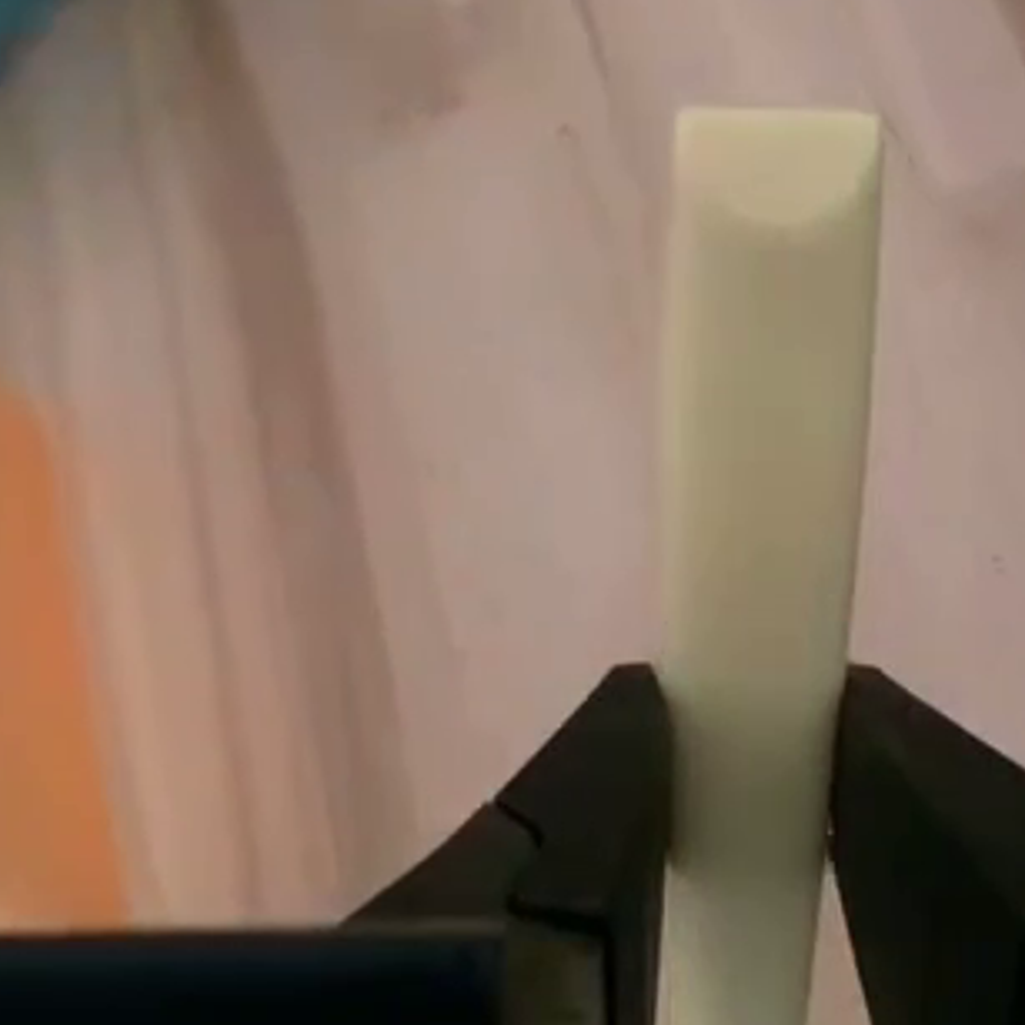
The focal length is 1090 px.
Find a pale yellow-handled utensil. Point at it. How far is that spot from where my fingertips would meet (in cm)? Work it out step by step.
Where the fingertips would meet: at (749, 727), depth ≈ 11.0 cm
Pale yellow-handled utensil: at (766, 529), depth ≈ 9.5 cm
Ahead = object depth − fingertip depth = 9.5 − 11.0 = -1.5 cm
Right of the fingertips ≈ 0.0 cm
Down from the fingertips ≈ -2.0 cm
Distance = √(ahead² + right² + down²) = √((-1.5)² + 0.0² + (-2.0)²) = 2.5 cm
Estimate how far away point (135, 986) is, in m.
0.035
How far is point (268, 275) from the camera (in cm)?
36.3
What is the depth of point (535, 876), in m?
0.065
